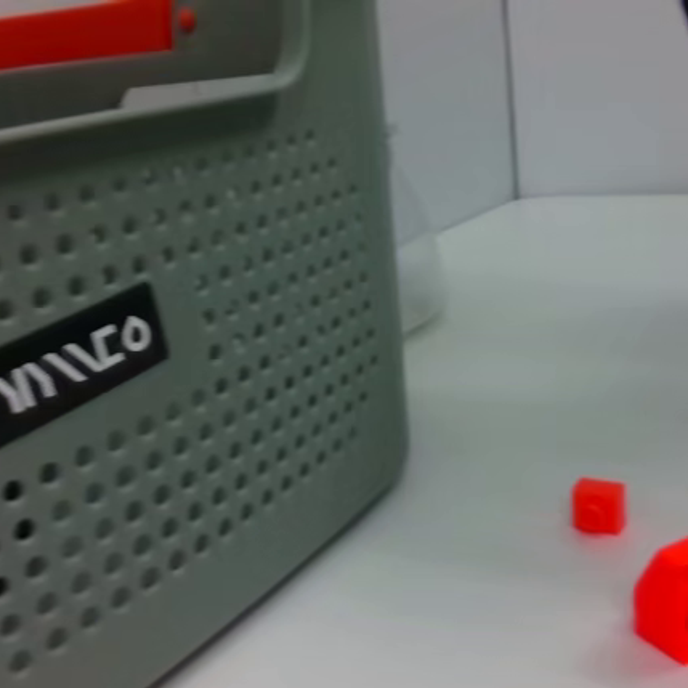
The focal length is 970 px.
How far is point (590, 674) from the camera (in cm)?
26.8
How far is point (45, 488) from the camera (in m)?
0.235
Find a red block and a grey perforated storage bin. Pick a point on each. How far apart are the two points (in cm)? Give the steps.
Red block: at (680, 589), depth ~ 25.9 cm
Grey perforated storage bin: at (121, 393), depth ~ 25.0 cm
Difference across the image ~ 15.4 cm
Depth difference = 25.9 - 25.0 = 0.9 cm
Straight-line distance = sqrt(difference across the image**2 + depth difference**2) = sqrt(15.4**2 + 0.9**2) = 15.4 cm
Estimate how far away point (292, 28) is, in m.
0.288
